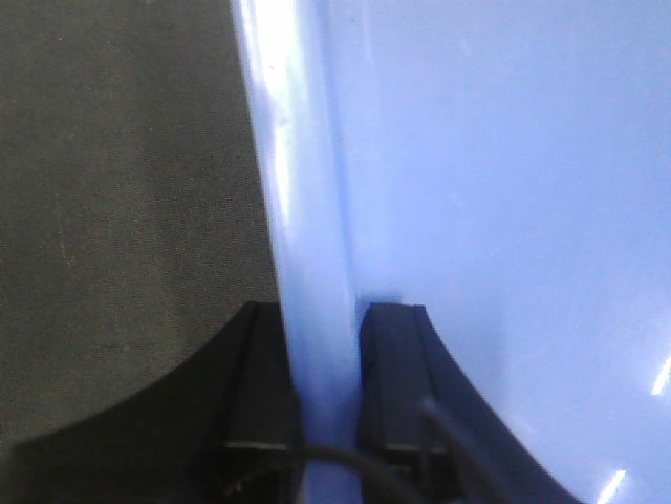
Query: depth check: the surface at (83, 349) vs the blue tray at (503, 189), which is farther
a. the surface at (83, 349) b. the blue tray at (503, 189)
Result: a
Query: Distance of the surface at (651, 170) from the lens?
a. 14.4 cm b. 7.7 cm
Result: a
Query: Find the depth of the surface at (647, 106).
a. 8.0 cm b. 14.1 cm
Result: b
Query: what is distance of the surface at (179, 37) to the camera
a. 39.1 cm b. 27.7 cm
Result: a
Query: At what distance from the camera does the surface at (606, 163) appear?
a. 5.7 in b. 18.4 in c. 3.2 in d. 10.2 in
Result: a
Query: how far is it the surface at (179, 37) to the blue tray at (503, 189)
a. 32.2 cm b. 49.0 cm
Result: a
